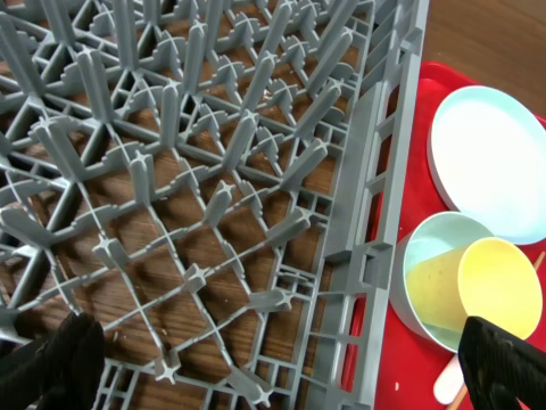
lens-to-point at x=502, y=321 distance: 268 millimeters.
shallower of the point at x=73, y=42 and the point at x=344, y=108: The point at x=73, y=42.
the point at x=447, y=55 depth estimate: 450 millimeters.
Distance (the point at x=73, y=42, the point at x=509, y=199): 454 millimeters.
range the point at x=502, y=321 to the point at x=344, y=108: 232 millimeters.
